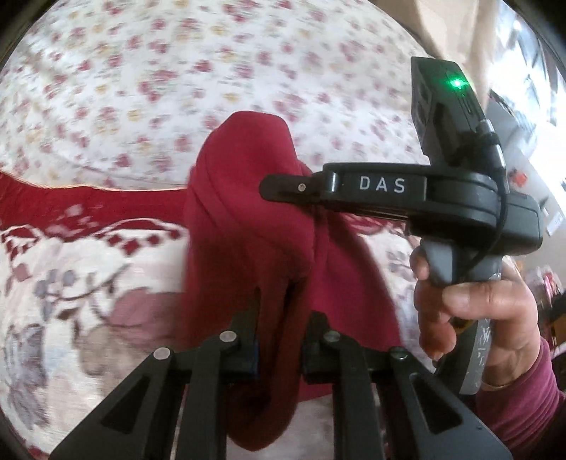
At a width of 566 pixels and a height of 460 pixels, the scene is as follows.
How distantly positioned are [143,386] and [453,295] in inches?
5.81

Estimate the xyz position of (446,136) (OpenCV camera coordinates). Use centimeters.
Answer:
(8.7, -5.3, 7.9)

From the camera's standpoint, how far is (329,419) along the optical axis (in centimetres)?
16.2

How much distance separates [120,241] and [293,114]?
370 millimetres

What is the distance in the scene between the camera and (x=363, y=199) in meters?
0.085

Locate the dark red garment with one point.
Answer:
(247, 226)

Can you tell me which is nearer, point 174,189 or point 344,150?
point 174,189

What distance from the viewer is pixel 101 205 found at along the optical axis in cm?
26.7

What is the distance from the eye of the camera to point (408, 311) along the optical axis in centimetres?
29.1

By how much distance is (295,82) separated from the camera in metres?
0.356

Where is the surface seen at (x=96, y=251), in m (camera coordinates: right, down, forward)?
(-0.238, 0.018, 0.208)

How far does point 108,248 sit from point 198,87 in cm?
29.0

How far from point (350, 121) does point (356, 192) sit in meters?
0.446

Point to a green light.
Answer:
[457, 83]

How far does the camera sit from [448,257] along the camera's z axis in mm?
92

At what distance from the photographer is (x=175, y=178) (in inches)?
13.60

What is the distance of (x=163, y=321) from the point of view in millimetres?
187

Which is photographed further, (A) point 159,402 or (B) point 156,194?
(B) point 156,194

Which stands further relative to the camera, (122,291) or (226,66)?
(226,66)
